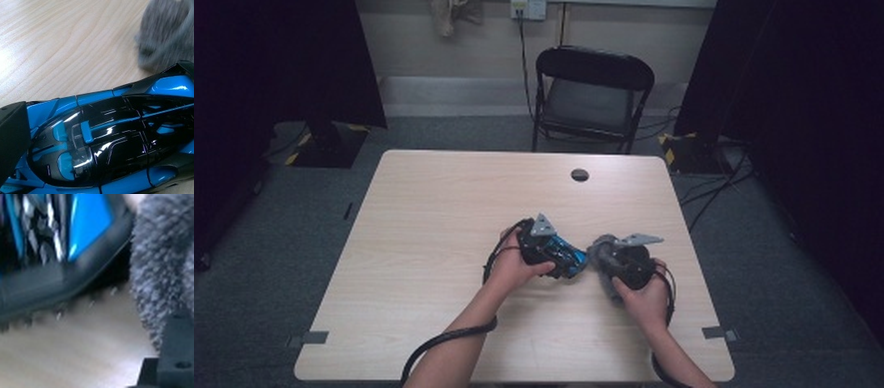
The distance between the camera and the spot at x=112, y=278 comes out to 0.137 metres.
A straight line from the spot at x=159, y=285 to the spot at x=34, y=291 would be 0.035 metres long.
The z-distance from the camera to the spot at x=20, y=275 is 0.116 metres.
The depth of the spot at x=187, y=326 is 0.084 metres.
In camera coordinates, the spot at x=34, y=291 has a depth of 0.111 metres.
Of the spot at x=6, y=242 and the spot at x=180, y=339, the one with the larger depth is the spot at x=6, y=242.
